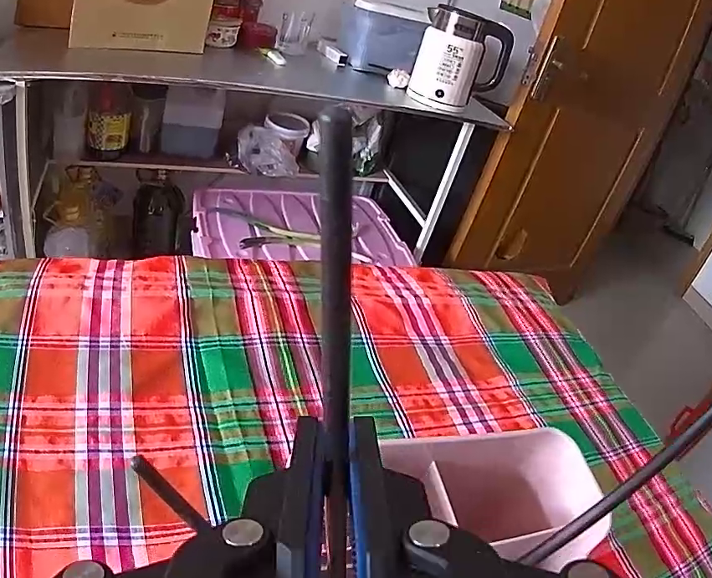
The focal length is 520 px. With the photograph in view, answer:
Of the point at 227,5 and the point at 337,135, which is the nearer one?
the point at 337,135

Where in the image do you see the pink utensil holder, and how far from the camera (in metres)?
(504, 483), 0.252 metres

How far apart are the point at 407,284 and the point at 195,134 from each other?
95.1 cm

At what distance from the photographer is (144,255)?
4.700 feet

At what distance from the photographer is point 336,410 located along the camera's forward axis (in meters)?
0.106

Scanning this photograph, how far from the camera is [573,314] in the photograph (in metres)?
2.048

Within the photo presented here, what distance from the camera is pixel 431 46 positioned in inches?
42.29

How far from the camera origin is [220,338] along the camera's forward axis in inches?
16.48

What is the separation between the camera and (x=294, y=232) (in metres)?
1.285

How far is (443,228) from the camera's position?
146.1cm

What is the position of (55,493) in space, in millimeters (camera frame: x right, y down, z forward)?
(-189, 129, 267)

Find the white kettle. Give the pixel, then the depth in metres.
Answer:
[454, 61], 1.064 metres

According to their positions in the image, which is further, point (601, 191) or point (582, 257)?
point (582, 257)

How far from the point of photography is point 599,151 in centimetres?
148.6

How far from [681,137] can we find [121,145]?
11.372 feet

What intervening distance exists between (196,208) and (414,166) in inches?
24.97

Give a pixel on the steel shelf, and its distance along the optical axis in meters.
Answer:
(212, 69), 0.975 meters

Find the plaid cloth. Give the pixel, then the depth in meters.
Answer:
(11, 383), 0.315 meters

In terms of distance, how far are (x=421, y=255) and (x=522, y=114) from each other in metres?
0.481

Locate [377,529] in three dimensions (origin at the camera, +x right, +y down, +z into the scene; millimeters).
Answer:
(4, 41, 81)
